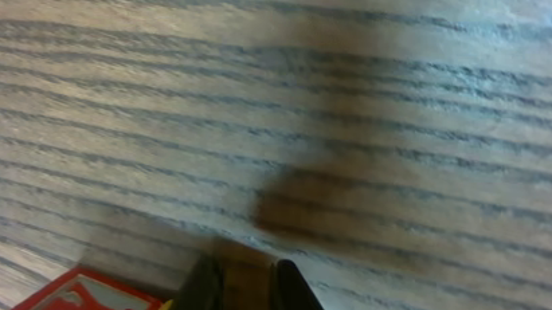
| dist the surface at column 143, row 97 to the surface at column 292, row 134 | 4.2 centimetres |
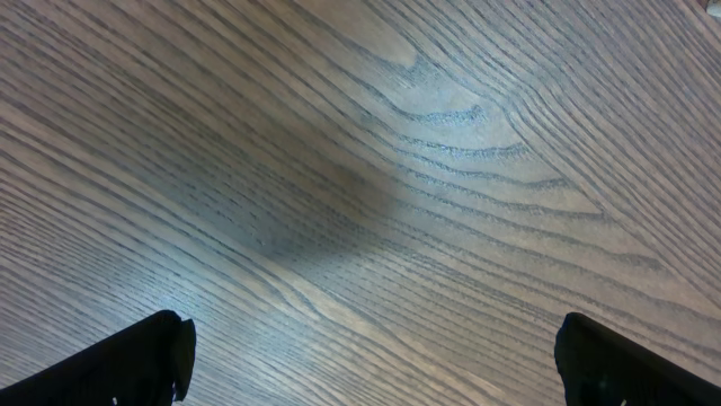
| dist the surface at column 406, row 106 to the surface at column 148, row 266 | 14.9 centimetres |
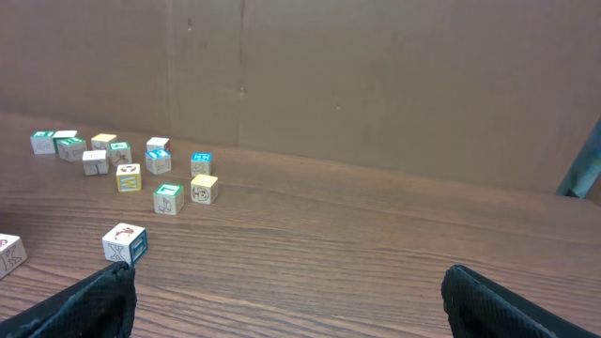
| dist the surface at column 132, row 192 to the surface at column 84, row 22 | 37.3 centimetres |
